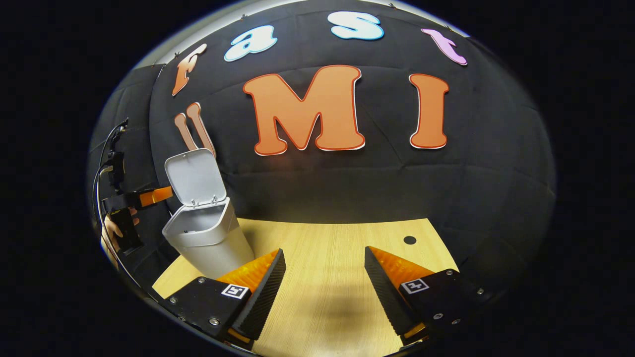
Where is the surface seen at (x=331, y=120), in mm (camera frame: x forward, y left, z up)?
(430, -37, 205)

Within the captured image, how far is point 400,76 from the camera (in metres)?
0.336

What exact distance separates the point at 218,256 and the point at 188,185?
27.3cm

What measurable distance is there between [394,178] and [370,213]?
19.6 centimetres

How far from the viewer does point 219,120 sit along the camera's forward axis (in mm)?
471

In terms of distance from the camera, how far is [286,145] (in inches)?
19.38

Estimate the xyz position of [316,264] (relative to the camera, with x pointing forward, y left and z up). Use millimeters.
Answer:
(496, 6, -318)

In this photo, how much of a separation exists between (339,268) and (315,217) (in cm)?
26.7

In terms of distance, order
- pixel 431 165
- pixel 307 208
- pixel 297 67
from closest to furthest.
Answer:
pixel 297 67
pixel 431 165
pixel 307 208

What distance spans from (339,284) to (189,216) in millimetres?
564

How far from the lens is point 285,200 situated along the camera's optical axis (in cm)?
63.0

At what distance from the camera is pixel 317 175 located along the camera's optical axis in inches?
21.49

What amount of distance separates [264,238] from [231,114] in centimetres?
57.3

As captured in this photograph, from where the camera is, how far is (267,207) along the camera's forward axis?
2.185ft

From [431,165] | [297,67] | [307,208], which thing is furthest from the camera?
[307,208]

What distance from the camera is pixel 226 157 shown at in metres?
0.553

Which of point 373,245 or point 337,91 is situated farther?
point 373,245

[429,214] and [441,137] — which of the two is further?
[429,214]

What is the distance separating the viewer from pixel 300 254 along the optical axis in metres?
0.543

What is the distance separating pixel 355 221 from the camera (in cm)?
65.6

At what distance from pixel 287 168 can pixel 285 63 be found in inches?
15.85

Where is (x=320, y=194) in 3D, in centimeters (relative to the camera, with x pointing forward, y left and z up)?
(59.1, -0.8, -4.5)
